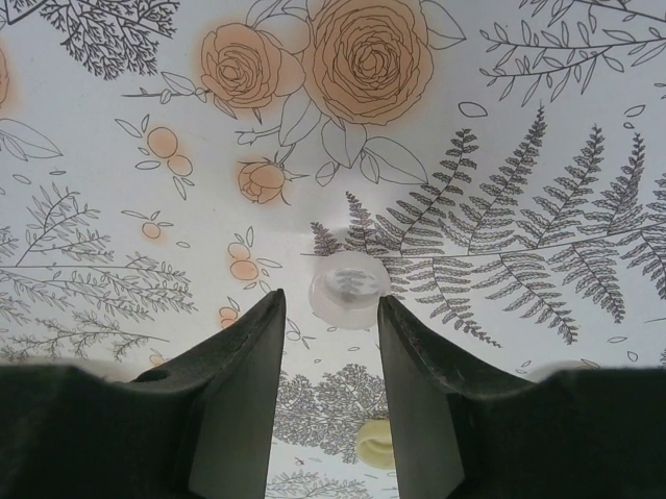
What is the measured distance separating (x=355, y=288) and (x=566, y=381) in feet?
0.453

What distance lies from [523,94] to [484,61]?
0.052ft

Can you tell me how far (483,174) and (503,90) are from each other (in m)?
0.028

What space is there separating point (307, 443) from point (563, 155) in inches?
8.20

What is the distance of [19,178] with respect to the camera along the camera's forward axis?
0.565ft

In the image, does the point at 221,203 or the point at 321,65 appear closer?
the point at 321,65

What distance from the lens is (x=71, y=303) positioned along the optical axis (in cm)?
21.2

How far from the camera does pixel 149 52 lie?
13.4 cm

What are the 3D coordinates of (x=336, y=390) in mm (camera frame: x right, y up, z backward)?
(2, -74, -215)

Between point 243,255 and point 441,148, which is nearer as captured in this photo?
point 441,148

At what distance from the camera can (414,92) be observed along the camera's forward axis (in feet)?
0.418

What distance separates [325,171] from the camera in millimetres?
147

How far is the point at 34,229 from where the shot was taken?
7.38 inches

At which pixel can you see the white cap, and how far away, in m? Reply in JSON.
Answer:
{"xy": [351, 289], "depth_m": 0.173}

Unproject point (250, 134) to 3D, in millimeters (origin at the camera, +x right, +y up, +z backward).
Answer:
(-29, 40, -144)

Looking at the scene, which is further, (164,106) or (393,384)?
(164,106)

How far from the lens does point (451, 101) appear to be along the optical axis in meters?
0.127

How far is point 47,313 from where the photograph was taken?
0.722 feet
